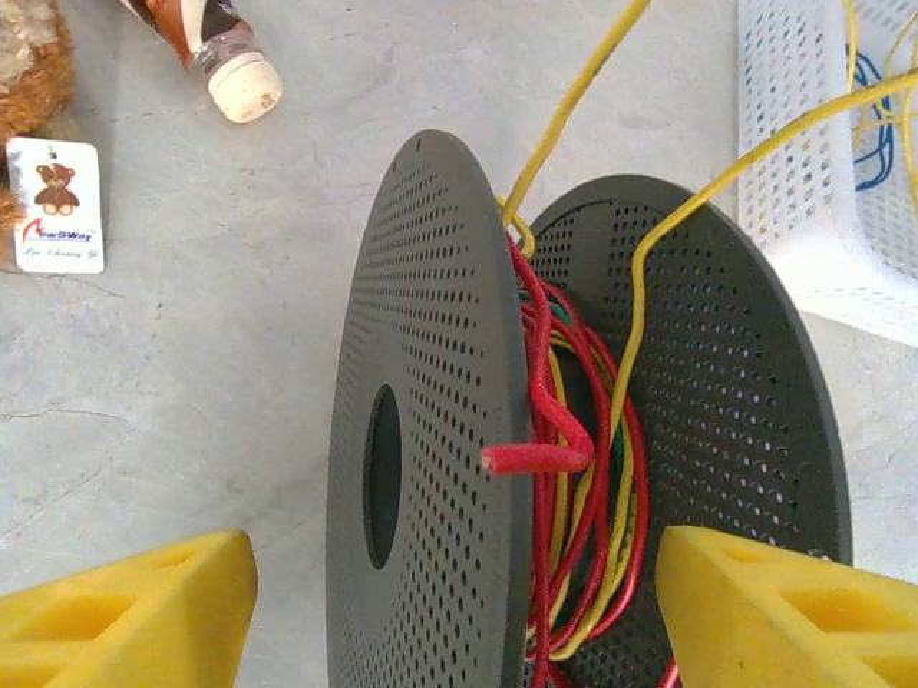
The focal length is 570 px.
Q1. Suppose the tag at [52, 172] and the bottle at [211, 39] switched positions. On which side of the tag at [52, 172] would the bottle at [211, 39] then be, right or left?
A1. left

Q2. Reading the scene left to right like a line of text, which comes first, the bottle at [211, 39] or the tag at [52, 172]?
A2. the tag

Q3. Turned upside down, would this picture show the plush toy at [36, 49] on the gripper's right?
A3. yes

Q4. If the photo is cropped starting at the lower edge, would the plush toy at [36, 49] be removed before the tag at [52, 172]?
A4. no

